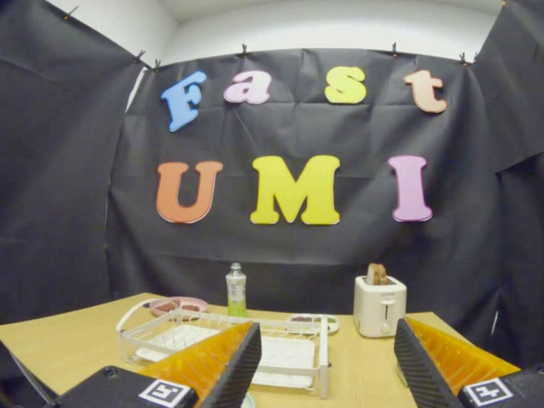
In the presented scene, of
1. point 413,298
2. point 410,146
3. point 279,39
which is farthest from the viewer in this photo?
point 279,39

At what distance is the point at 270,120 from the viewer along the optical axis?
1.163m

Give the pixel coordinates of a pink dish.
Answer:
(178, 304)

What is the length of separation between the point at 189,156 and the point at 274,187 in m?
0.430

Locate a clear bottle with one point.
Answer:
(235,290)

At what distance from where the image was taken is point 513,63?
0.637 meters

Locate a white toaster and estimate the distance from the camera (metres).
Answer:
[381, 306], 0.615 metres

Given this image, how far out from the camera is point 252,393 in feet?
1.129

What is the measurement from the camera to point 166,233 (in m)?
1.133

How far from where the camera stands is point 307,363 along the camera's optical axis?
0.452m

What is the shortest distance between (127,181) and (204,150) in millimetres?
408

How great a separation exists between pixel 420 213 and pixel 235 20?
1.876m

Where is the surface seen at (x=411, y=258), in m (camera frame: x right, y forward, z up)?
(0.536, 0.952, -0.245)

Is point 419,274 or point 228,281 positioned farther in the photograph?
point 419,274

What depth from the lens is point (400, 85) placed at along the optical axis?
3.649 feet

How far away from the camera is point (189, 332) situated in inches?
24.28

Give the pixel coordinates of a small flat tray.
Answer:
(315,321)

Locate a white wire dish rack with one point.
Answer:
(286, 357)

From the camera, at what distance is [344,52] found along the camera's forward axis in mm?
1200

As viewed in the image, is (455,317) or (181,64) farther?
(181,64)

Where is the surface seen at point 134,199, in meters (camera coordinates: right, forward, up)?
(-0.645, 1.165, 0.030)

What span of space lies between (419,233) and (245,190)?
28.68 inches
